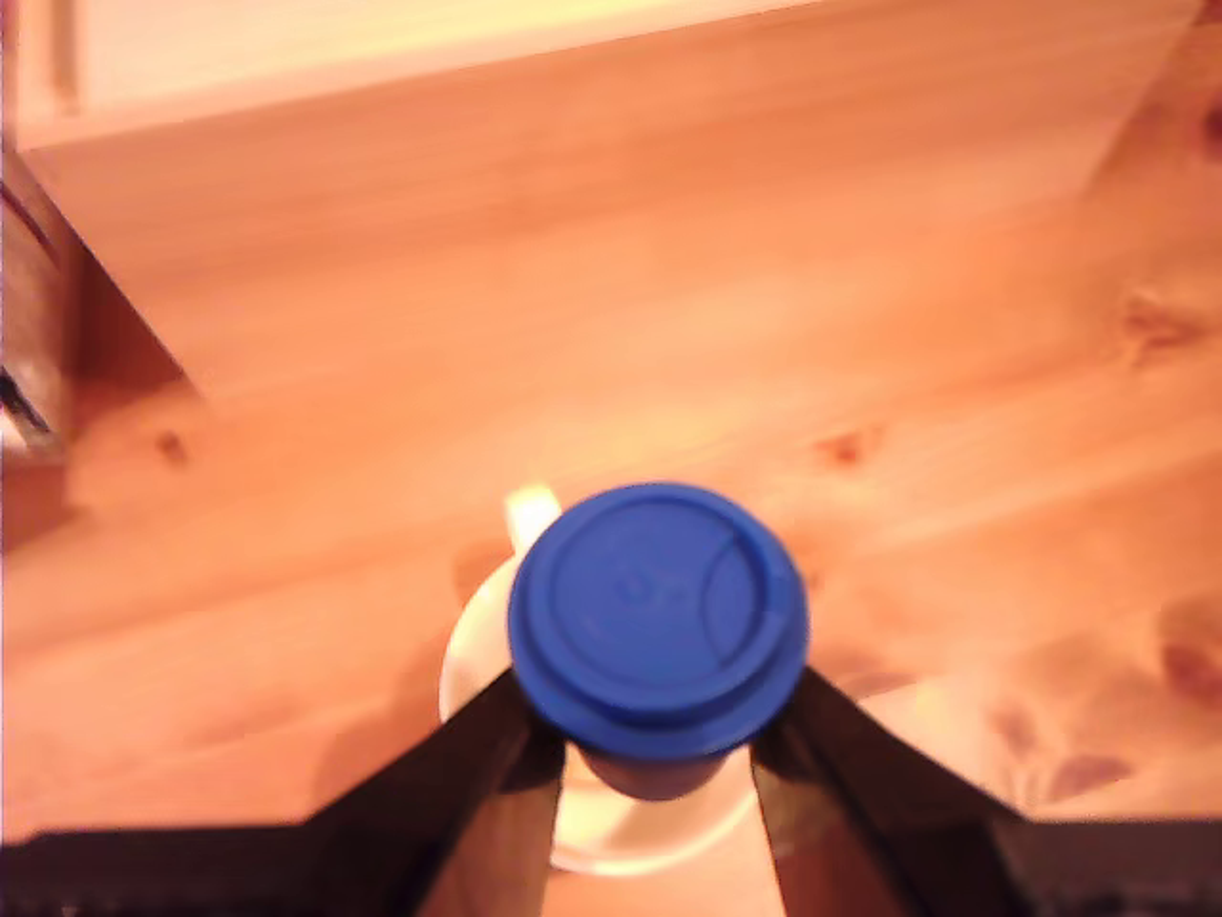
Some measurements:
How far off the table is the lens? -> 28.5 cm
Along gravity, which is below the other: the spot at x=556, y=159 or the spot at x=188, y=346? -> The spot at x=188, y=346
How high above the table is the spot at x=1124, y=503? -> 0.0 cm
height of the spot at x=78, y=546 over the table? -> 0.0 cm
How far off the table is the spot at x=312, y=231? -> 6.9 cm
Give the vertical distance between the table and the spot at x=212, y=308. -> 4.4 cm
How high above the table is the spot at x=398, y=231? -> 6.1 cm
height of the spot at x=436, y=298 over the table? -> 2.4 cm
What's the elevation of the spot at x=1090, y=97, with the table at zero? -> 6.1 cm
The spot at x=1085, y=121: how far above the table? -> 4.9 cm
